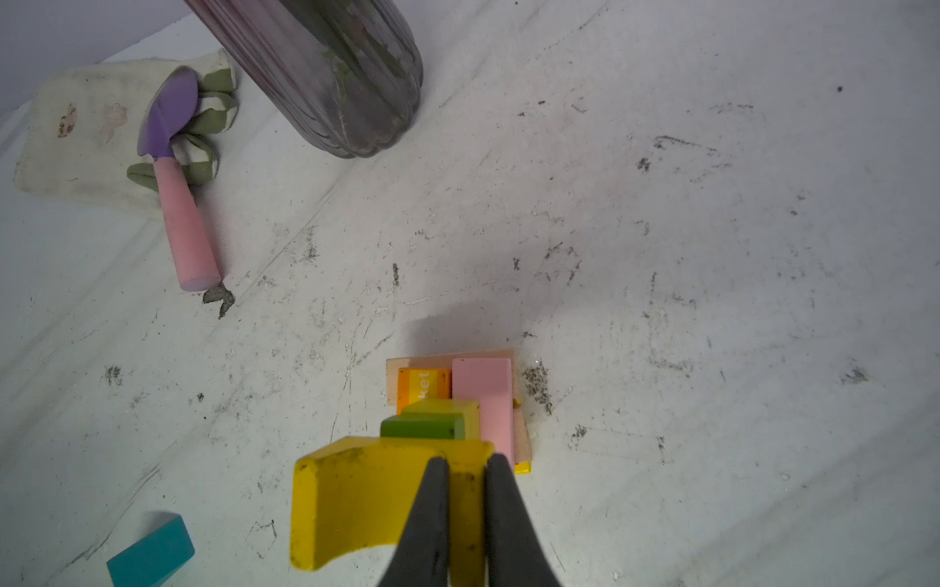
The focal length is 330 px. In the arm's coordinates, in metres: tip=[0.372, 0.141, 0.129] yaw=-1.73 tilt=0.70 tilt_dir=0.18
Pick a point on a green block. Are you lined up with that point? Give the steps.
Green block: at (442, 426)
Where the gripper would land if it went straight down: (499, 422)
Gap right in the image ≈ -0.014 m
Gap up in the image ≈ 0.006 m
Image right, in the arm's axes = (cos(yaw), sin(yaw)) = (cos(-1.73), sin(-1.73)) = (-0.159, -0.987)
Image up, in the arm's axes = (-sin(yaw), cos(yaw)) = (0.987, -0.159)
Move = gap right × image right + gap up × image up = -0.014 × (-0.159, -0.987) + 0.006 × (0.987, -0.159) = (0.008, 0.013) m
New position = tip + move = (0.372, 0.141) + (0.008, 0.013) = (0.380, 0.154) m
Distance to move = √(0.008² + 0.013²) = 0.015 m
Lined up (within 0.02 m)? 0.015 < 0.02, so yes
